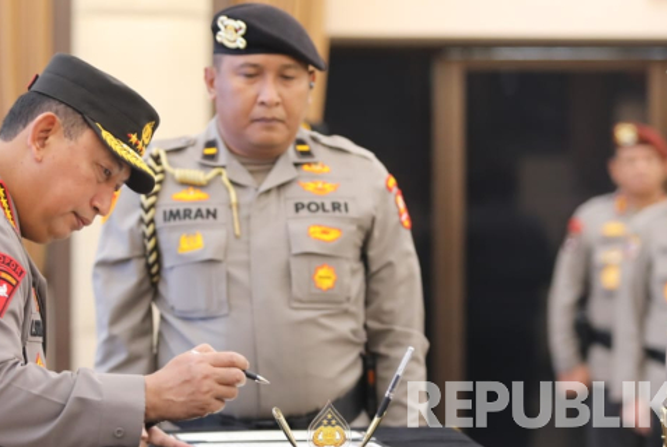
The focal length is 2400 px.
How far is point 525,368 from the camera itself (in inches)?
414

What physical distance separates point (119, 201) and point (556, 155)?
17.0 feet

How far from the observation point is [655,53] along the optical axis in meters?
10.1

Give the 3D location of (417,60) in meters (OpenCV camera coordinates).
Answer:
(0.36, -0.70, 10.38)

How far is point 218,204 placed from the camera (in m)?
5.38

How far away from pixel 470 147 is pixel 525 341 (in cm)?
89

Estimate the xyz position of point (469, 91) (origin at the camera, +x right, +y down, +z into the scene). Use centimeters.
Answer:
(58, -57, 1032)

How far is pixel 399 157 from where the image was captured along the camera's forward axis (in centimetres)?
1050

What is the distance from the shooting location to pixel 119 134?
149 inches

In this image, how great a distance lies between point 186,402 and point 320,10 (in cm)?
569

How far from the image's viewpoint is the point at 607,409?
9.22m

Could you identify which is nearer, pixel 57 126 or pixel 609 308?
pixel 57 126

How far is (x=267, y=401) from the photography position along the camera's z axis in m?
5.07

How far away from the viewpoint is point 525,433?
10730 mm

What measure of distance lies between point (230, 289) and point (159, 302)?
251 mm

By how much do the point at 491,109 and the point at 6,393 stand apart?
23.3ft

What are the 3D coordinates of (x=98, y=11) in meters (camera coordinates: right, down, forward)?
(-0.89, -0.80, 9.08)

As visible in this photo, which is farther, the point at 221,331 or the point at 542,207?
the point at 542,207

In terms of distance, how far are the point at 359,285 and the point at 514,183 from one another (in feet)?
16.5

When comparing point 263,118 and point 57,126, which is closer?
point 57,126

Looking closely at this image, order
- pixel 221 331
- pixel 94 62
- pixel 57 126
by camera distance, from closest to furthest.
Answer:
pixel 57 126 < pixel 221 331 < pixel 94 62

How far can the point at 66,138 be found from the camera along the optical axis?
146 inches

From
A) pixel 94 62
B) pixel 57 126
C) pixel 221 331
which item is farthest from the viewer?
pixel 94 62
